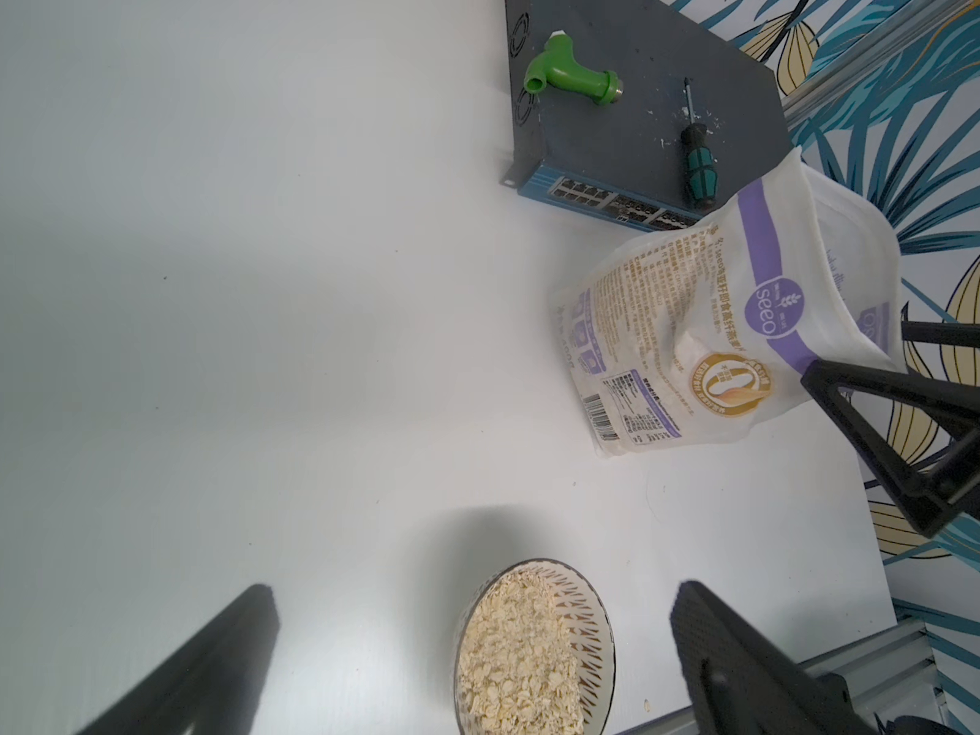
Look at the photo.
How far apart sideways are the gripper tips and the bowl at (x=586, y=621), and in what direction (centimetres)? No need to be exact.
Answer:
Right 8cm.
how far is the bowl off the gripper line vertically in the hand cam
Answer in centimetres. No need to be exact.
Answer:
Down 18cm.
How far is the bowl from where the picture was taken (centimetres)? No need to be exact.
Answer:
28cm.
